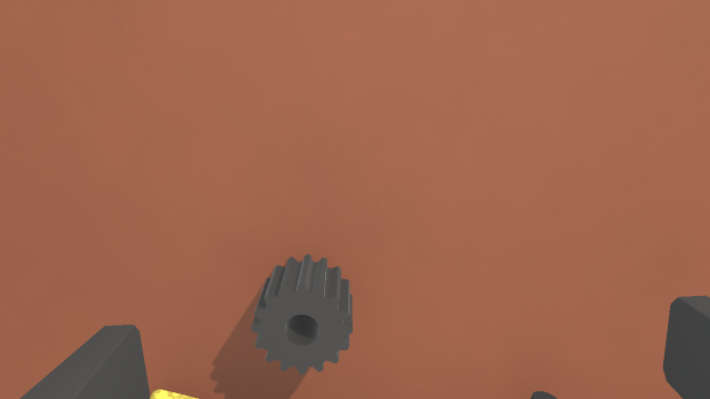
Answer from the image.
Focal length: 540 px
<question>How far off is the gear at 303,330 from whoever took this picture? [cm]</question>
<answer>17.0</answer>
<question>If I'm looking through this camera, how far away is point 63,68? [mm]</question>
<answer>162</answer>
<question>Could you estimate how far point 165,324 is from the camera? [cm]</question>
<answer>18.5</answer>
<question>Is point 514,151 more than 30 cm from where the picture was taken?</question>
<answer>no</answer>
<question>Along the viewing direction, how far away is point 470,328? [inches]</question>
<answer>7.3</answer>
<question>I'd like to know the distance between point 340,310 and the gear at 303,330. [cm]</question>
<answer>1.8</answer>
